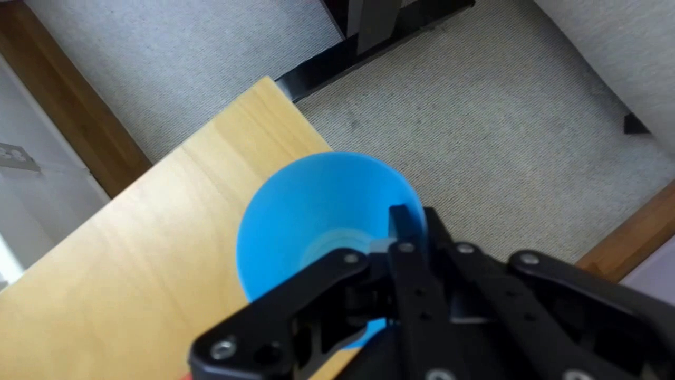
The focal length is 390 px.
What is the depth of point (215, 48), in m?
1.091
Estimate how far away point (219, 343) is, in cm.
8.6
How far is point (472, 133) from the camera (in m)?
1.091
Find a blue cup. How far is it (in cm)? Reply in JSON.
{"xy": [317, 210], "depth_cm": 18.6}
